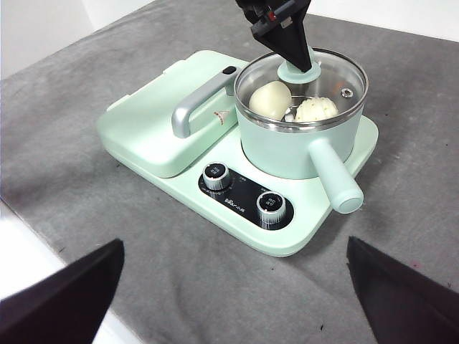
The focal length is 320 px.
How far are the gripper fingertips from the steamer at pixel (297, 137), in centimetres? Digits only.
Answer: 24.8
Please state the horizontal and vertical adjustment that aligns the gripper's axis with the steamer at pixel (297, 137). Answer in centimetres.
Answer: 6.8 to the right / 2.1 down
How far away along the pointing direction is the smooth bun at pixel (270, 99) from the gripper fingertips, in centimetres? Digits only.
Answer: 31.9
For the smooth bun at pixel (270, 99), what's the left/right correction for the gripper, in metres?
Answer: 0.046 to the right
